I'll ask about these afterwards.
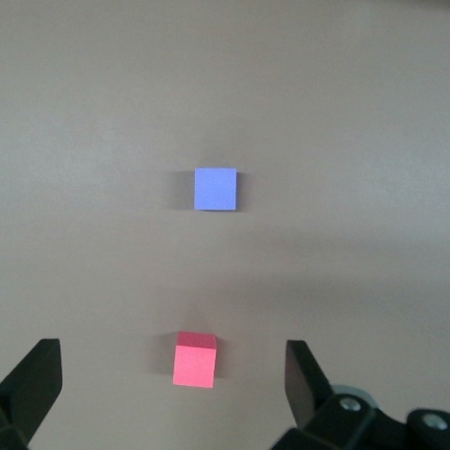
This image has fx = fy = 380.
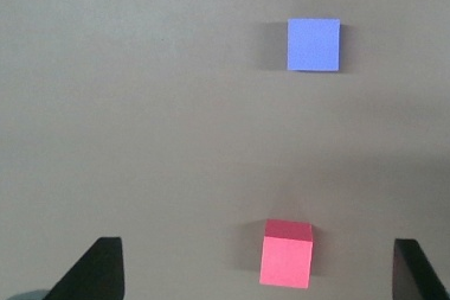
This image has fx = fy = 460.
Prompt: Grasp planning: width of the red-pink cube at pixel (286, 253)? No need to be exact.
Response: 6 centimetres.

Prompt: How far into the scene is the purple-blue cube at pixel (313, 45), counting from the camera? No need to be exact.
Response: 54 centimetres.

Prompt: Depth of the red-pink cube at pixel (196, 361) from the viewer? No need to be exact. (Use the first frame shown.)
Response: 57 centimetres.

